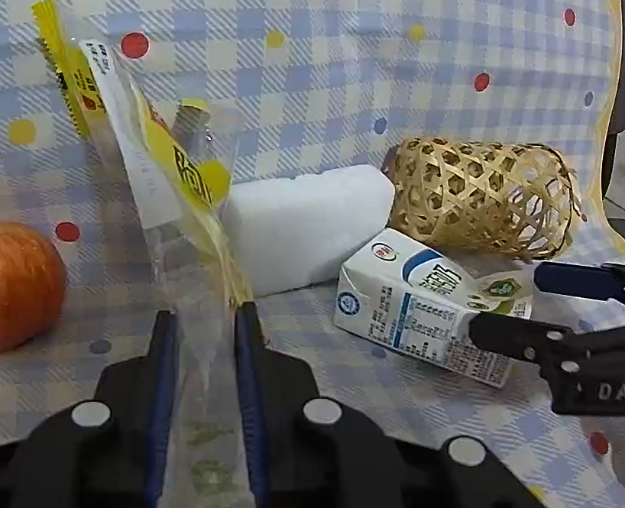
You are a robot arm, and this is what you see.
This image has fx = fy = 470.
Compared with pixel 135,114, pixel 74,266 is farther from the lens by 5.4 inches.
The photo places pixel 538,352 at a depth of 7.2 inches.
Pixel 170,241 sits 4.8 inches from the camera.
The z-distance from the camera to pixel 461,287 is 9.8 inches.
The distance from the camera to pixel 423,185 is 11.3 inches.
